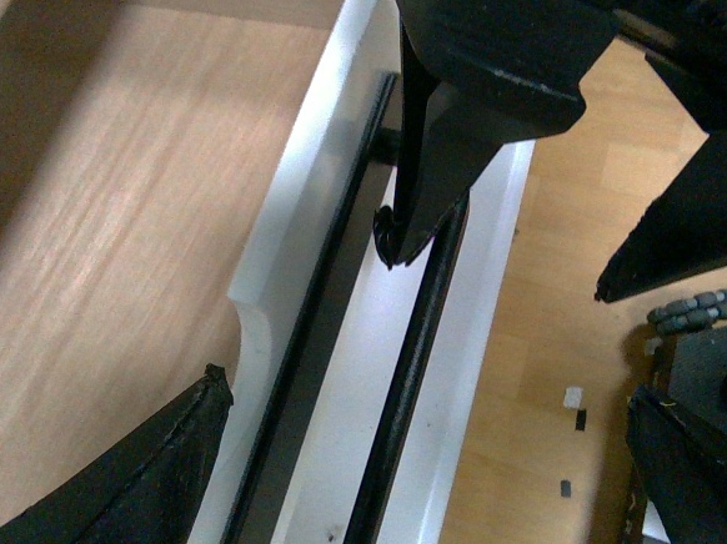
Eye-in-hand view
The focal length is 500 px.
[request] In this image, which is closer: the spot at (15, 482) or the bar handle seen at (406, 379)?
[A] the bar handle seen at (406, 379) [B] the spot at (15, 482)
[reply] A
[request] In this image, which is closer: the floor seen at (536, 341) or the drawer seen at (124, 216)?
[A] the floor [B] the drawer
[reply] B
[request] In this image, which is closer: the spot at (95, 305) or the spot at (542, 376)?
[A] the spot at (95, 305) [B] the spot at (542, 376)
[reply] A
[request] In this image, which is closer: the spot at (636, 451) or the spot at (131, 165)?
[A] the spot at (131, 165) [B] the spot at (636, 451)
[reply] B
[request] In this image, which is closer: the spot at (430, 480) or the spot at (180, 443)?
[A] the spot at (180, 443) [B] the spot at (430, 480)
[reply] A
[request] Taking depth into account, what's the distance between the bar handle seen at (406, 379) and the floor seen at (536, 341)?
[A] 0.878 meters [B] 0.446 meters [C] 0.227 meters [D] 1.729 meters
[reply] A
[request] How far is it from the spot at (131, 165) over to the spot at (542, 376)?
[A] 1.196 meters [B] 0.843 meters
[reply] B
